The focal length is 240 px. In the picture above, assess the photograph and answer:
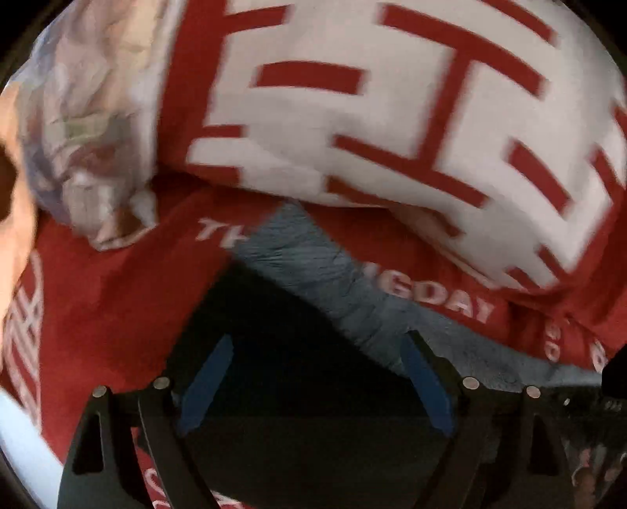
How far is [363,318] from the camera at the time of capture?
177 mm

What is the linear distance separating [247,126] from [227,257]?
0.330 feet

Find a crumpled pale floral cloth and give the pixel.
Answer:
(86, 137)

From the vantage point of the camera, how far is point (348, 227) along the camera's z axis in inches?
7.98

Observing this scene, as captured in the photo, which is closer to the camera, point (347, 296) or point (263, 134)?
point (263, 134)

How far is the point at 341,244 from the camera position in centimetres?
19.7

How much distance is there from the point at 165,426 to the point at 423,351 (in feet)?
0.336

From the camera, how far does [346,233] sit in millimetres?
201

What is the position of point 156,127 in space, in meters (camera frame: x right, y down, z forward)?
(-0.109, -0.096, 0.119)

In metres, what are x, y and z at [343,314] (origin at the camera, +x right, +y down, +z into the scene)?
(0.020, 0.036, 0.176)

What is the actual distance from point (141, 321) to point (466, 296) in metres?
0.279

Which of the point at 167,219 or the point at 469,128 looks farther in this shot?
the point at 167,219

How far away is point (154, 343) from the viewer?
0.143 metres

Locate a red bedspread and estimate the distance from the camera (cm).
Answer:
(118, 298), 15.1 cm

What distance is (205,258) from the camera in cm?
17.7

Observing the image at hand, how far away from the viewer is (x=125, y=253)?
6.28 inches

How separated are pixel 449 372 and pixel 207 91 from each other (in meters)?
0.186

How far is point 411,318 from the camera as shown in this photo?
181 mm

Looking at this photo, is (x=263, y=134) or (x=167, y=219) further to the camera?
(x=167, y=219)
